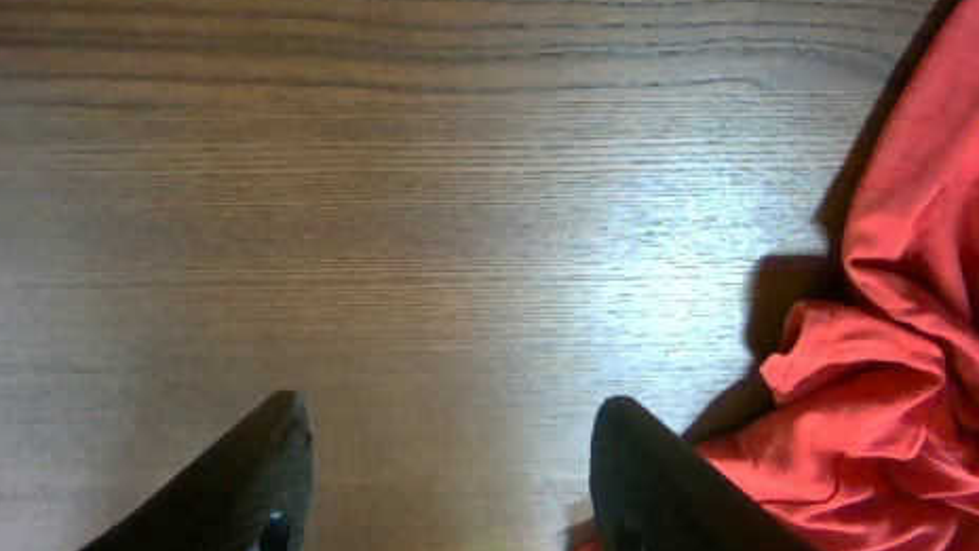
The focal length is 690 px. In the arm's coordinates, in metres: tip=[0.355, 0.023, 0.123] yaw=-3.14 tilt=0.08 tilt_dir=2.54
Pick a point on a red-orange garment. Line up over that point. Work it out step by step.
Red-orange garment: at (942, 444)
Spot straight below the gripper: (425, 95)
Error right in the image ≈ 0.188 m
Error up in the image ≈ -0.125 m
Image right, in the arm's axes = (cos(yaw), sin(yaw)) = (cos(-3.14), sin(-3.14)) = (-1.000, -0.002)
Image up, in the arm's axes = (-sin(yaw), cos(yaw)) = (0.002, -1.000)
Move = error right * image right + error up * image up = 0.188 * (-1.000, -0.002) + (-0.125) * (0.002, -1.000) = (-0.188, 0.125) m
New position = tip + move = (0.355, 0.023) + (-0.188, 0.125) = (0.167, 0.148) m
Length of the move = sqrt((-0.188)^2 + 0.125^2) = 0.226 m
Lined up already (within 0.02 m)? 0.226 >= 0.02, so no
